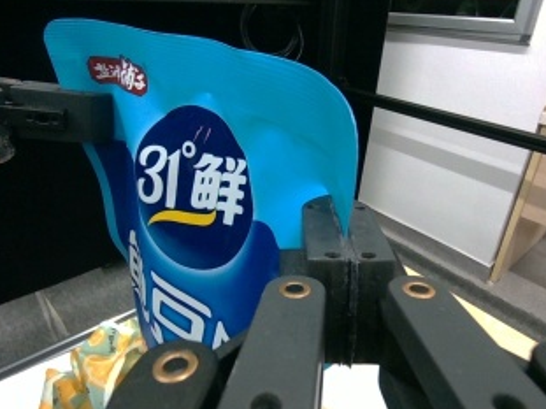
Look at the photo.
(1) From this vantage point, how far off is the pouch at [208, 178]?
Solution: 16.5 centimeters
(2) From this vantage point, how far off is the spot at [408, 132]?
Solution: 160.0 centimeters
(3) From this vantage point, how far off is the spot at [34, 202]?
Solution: 118.1 centimeters
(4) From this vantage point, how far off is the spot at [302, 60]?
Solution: 148.4 centimeters
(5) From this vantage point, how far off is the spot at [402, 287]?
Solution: 6.9 centimeters
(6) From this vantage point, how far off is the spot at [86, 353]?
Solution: 34.0 centimeters
